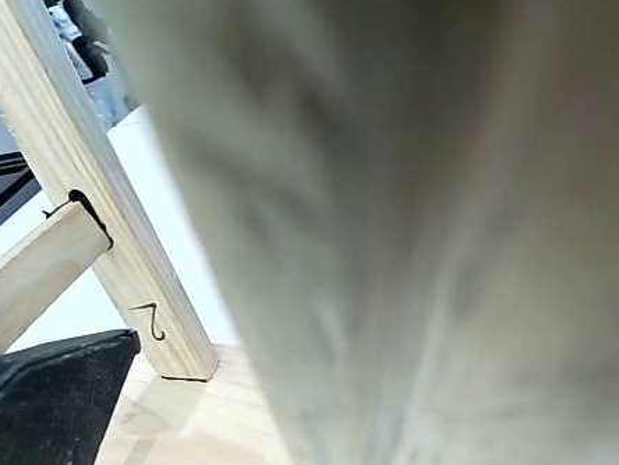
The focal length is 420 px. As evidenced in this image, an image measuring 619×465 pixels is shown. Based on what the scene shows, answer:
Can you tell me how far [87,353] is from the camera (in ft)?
0.28

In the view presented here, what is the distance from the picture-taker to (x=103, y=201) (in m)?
0.18

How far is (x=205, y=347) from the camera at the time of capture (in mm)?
239

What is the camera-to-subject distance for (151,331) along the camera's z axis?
21.0 centimetres

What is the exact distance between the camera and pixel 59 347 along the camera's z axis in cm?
8.1

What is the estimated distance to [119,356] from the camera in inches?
3.72

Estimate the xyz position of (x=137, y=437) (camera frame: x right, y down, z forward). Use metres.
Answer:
(-0.094, 0.112, 0.227)

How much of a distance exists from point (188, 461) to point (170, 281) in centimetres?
9.1

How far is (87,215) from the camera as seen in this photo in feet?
0.60

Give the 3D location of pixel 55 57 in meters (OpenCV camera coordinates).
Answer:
(-0.089, -0.060, 0.172)

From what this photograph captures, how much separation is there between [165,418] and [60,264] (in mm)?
116

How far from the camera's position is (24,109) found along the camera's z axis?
6.80 inches

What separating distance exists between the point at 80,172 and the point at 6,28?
0.05 meters

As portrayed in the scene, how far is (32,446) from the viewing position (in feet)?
0.22

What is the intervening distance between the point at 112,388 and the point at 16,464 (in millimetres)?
28

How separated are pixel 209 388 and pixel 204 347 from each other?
0.03 m

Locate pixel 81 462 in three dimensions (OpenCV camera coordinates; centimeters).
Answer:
(-4.2, 4.3, 7.8)
